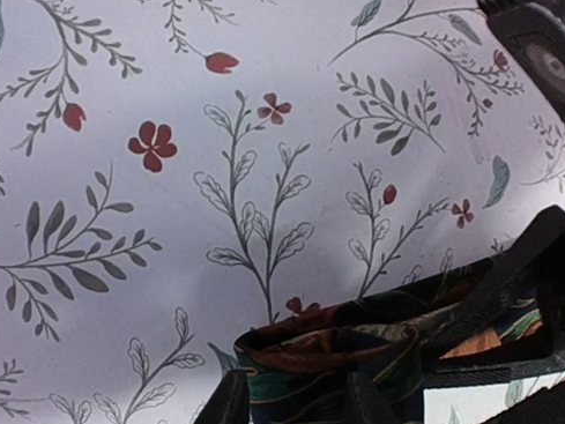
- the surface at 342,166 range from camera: 5.8 inches
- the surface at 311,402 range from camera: 3.9 inches
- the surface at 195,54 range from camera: 5.3 inches
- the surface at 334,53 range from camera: 5.9 inches
